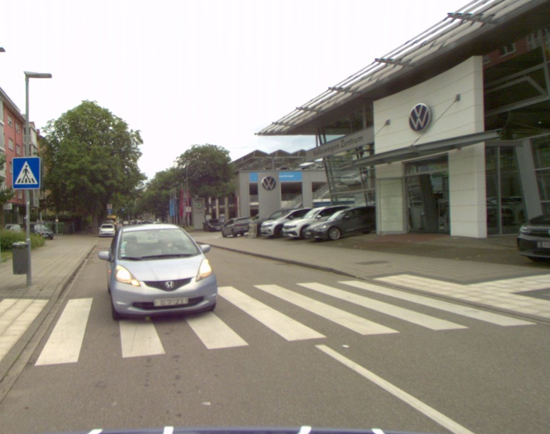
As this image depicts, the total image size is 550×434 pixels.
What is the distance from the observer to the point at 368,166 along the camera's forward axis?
809 inches

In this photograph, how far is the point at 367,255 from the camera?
51.0 ft

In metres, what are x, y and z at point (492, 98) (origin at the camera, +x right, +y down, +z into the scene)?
(8.03, -4.59, 18.78)

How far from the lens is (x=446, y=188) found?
20.4 m

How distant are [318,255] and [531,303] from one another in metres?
8.49

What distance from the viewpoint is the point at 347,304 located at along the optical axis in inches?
317

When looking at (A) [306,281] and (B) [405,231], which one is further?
(B) [405,231]

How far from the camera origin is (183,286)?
588 centimetres

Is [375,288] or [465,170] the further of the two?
[465,170]

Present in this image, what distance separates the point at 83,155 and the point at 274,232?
2793cm

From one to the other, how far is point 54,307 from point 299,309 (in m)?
4.86

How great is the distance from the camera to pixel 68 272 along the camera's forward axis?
39.3ft

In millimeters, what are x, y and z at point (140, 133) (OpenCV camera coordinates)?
(-17634, -10968, 50414)

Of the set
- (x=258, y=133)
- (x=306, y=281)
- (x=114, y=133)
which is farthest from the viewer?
(x=114, y=133)

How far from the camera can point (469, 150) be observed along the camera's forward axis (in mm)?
16077

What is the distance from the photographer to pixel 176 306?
19.6ft

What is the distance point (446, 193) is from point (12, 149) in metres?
44.4

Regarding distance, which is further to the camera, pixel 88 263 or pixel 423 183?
pixel 423 183

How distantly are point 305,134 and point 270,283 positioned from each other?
21.6 meters

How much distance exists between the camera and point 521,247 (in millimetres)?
11411

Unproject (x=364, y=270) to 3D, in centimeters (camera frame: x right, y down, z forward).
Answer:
(220, 146, 1188)

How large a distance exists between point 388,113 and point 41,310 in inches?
670

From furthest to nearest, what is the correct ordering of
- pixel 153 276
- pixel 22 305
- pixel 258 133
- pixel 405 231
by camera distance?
pixel 258 133, pixel 405 231, pixel 22 305, pixel 153 276
